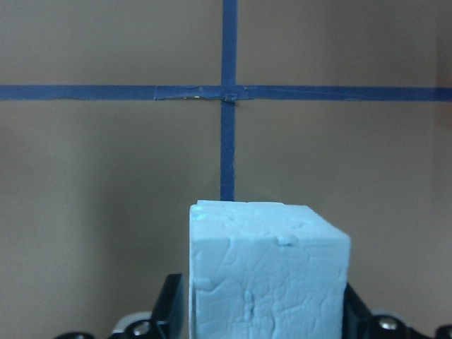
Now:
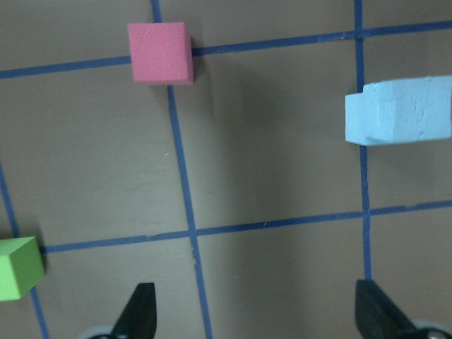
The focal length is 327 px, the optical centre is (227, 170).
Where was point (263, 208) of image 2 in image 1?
out of view
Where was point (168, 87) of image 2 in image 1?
out of view
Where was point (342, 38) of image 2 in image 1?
[198, 97]
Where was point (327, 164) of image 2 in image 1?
hidden
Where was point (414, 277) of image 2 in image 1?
out of view
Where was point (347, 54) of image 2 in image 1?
[205, 126]
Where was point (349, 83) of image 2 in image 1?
[205, 178]
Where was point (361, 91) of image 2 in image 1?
[228, 193]
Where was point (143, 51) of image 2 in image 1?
out of view
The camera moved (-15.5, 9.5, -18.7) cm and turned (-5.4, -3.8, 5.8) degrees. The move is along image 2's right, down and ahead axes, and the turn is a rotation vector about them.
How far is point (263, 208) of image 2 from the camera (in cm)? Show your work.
Same point in image 1: out of view, so can't triangulate
Depth ≈ 44.8 cm
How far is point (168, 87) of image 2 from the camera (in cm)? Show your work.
Same point in image 1: out of view, so can't triangulate
Depth ≈ 41.6 cm
